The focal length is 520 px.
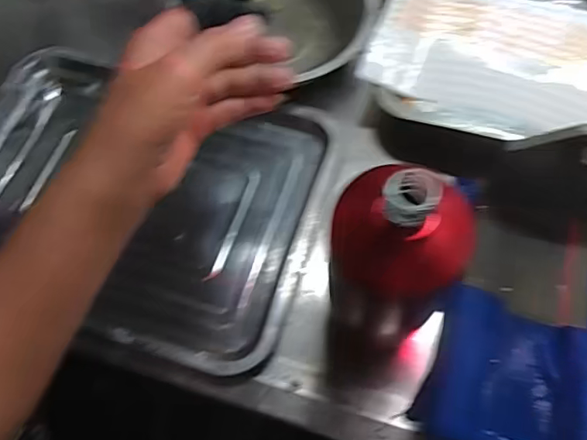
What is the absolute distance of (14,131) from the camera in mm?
525

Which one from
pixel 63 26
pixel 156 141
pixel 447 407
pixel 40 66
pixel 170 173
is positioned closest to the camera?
pixel 156 141

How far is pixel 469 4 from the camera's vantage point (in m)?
0.50

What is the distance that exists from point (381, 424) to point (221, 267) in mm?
186

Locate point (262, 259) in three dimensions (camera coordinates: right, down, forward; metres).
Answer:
(-0.026, 0.035, 0.450)

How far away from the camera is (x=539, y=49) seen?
1.562 ft

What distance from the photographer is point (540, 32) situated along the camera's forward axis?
19.10 inches

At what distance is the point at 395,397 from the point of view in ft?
1.34

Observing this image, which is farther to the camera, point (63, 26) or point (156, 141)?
point (63, 26)

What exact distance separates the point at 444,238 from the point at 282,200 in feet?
0.74

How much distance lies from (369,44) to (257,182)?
16.6cm

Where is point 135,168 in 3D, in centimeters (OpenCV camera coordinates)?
(-8.5, -2.8, 28.0)

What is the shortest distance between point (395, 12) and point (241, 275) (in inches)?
11.56

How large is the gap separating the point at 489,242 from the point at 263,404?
0.23 meters

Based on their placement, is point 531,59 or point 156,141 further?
point 531,59

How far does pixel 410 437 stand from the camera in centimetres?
38.8

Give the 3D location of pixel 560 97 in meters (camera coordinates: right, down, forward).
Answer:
(0.240, -0.110, 0.454)

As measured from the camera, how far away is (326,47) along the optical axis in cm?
55.6

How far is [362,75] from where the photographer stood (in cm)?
45.9

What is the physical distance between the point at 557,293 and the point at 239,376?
0.27 metres

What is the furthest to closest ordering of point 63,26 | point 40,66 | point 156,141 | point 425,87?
point 63,26 → point 40,66 → point 425,87 → point 156,141

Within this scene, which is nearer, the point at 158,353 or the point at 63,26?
the point at 158,353

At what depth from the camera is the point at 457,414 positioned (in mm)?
364
